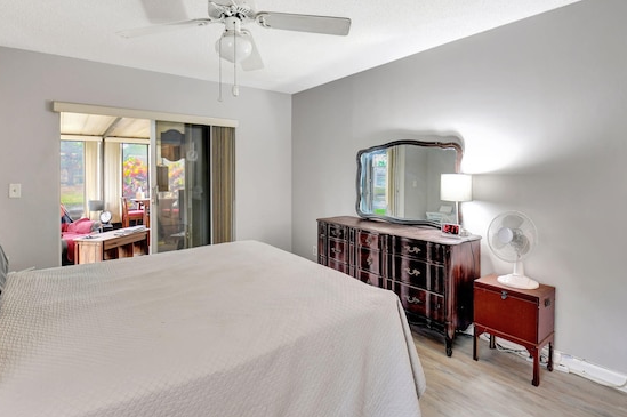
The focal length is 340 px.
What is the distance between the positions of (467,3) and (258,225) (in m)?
3.21

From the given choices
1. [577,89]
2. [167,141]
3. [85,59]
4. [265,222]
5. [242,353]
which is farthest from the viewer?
[265,222]

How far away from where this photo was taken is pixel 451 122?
2.89 metres

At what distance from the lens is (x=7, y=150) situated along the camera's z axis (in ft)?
9.35

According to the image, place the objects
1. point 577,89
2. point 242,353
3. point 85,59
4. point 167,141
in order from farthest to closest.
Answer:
point 167,141, point 85,59, point 577,89, point 242,353

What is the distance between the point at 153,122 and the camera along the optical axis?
3615mm

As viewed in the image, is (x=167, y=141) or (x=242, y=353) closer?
(x=242, y=353)

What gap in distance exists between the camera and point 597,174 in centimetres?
221

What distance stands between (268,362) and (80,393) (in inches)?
21.3

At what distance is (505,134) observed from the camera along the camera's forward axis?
2.59m

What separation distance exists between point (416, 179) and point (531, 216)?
3.13ft

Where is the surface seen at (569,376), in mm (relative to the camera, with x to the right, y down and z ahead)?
(1646, 1080, 2306)

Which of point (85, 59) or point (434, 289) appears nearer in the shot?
point (434, 289)

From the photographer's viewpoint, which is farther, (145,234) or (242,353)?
(145,234)

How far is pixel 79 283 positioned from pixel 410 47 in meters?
2.98

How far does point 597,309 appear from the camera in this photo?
2.25 metres

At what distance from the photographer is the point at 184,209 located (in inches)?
155

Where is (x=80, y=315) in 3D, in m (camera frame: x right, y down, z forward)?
(-0.94, 0.43, 1.34)

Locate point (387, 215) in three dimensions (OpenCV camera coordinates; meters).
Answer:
(0.73, 0.06, 3.38)

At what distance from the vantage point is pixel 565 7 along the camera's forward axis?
2.25 m

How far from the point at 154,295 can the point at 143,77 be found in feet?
9.21

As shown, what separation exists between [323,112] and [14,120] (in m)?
3.08

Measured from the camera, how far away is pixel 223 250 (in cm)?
243
